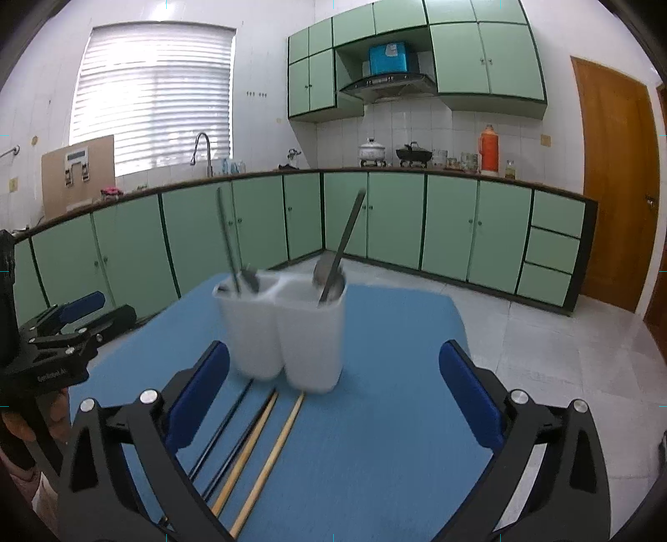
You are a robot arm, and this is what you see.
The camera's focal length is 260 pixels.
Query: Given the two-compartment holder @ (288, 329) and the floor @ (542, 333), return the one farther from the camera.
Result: the floor
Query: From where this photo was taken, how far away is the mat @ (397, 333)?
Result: 15.6 inches
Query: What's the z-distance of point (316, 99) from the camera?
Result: 77.6 inches
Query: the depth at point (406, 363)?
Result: 12.9 inches
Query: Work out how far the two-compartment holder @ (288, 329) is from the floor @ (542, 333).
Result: 58.6 inches
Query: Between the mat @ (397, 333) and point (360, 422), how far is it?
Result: 7.2 inches
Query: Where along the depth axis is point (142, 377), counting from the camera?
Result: 10.8 inches
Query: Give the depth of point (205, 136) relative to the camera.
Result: 61.3 inches
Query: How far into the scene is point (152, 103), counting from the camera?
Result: 48.8 inches
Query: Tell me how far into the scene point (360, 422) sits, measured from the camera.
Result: 9.5 inches
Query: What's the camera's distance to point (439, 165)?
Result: 61.5 inches
